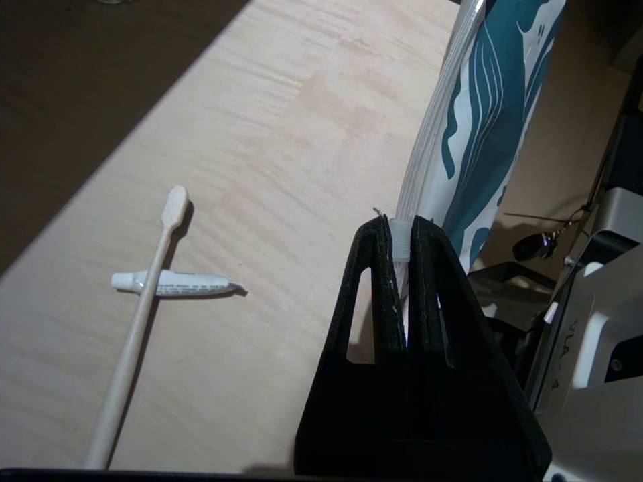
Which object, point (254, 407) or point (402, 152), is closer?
point (254, 407)

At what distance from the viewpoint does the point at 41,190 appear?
28.2 centimetres

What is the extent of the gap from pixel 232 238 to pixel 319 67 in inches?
5.75

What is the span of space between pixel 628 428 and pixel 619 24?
5.144 feet

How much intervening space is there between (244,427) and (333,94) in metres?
0.22

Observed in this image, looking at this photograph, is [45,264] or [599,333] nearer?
[45,264]

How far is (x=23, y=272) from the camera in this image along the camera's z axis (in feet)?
0.86

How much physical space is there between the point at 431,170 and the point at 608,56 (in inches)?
61.50

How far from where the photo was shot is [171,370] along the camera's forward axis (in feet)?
0.79

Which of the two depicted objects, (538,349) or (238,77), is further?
(538,349)

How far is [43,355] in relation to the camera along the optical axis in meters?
0.24

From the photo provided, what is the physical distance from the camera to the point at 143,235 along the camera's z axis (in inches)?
10.68

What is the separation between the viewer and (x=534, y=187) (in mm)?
1134

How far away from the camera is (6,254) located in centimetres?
26.6

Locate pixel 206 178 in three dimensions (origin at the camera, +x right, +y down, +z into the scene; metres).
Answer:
(-0.072, -0.040, 0.287)

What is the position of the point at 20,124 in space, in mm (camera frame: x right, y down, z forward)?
(-193, -75, 301)

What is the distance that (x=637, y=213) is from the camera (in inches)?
14.90

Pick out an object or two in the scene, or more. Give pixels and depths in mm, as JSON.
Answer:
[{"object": "small tube", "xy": [175, 284], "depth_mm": 247}, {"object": "toothbrush", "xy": [139, 321], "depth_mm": 238}]
